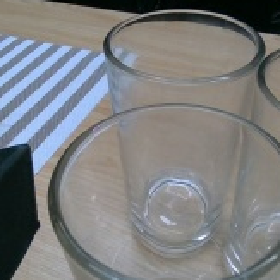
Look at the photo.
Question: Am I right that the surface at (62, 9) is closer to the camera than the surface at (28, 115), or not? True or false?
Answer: False.

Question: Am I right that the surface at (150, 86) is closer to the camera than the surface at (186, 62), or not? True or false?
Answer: True.

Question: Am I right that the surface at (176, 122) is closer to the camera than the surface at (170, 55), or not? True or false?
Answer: True.

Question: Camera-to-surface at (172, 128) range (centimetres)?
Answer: 13.0 centimeters.

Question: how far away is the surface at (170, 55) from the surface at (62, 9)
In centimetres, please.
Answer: 33.1 centimeters.

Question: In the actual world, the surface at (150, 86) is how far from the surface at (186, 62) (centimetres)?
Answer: 5.1 centimeters.

